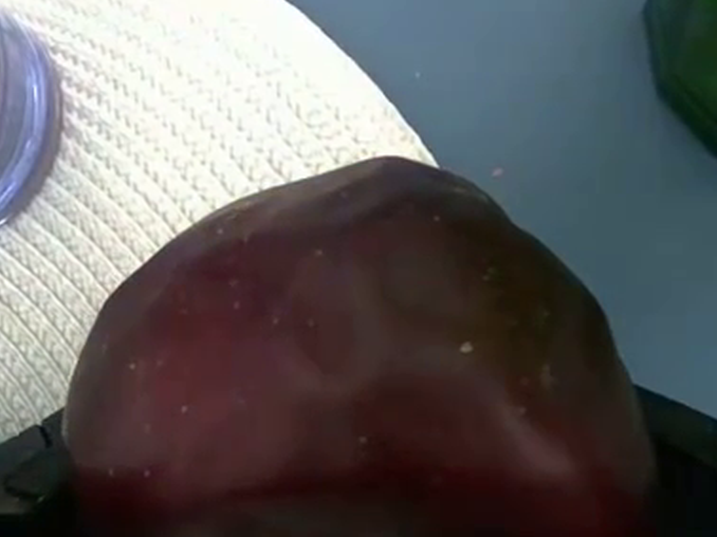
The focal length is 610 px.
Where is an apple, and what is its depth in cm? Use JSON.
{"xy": [348, 393], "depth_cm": 5.7}
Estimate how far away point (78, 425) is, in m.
0.066
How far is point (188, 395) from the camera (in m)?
0.060
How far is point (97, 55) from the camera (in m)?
0.151
